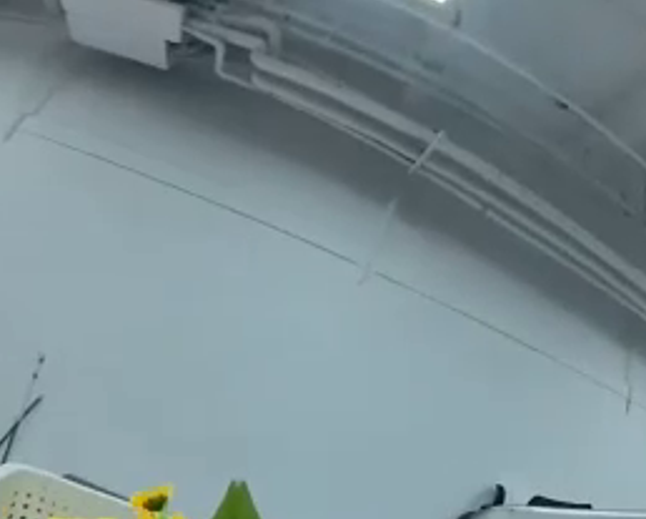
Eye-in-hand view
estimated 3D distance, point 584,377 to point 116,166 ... 3.55 m
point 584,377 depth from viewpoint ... 2.32 m
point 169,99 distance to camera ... 2.60 m
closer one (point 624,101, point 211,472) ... point 211,472
